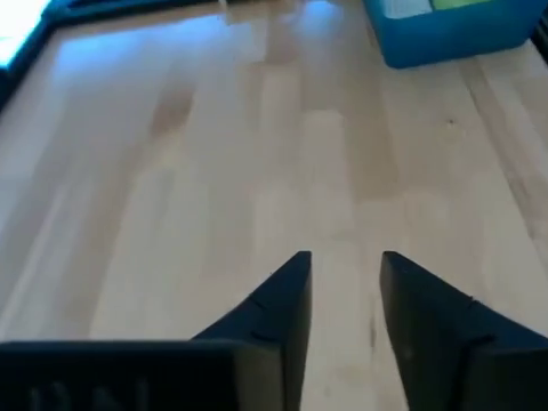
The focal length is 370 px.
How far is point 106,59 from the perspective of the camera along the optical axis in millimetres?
597

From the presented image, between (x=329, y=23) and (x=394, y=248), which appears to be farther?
(x=329, y=23)

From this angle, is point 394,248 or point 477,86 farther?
point 477,86

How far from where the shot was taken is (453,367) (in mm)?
59

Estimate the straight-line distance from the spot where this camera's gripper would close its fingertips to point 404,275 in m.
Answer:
0.025

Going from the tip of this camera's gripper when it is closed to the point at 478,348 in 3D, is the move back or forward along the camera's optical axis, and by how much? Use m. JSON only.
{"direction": "back", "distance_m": 0.054}

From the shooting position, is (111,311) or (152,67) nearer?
(111,311)

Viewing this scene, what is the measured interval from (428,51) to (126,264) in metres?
0.401

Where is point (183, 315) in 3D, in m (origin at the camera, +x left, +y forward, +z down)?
(0.075, 0.318, 0.093)

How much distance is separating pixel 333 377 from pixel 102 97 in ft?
1.579

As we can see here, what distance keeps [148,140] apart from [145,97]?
90mm

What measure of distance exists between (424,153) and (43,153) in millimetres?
457

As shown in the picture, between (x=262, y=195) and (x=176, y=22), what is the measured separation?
41.1 cm

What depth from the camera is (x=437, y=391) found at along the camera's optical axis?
6.6cm

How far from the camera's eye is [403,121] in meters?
0.389

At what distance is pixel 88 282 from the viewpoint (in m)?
0.360

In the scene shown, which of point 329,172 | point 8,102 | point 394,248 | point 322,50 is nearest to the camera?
point 394,248

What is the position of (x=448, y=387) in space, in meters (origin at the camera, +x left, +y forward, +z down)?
(-0.031, 0.061, 0.032)

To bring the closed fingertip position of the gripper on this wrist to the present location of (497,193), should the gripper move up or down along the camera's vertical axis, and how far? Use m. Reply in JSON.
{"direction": "up", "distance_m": 0.031}

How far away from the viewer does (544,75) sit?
38.2cm

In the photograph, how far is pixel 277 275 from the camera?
0.088m

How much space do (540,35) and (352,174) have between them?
0.305m

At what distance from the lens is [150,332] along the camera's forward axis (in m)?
0.316

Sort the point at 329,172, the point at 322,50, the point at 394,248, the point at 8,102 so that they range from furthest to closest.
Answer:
the point at 8,102 > the point at 322,50 > the point at 329,172 > the point at 394,248

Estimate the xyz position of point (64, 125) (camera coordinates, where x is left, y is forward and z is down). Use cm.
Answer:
(27.7, 52.0, -10.7)

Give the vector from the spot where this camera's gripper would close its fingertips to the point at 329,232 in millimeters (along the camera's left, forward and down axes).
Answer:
(-29, 223, 4)

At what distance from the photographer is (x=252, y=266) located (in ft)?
1.082
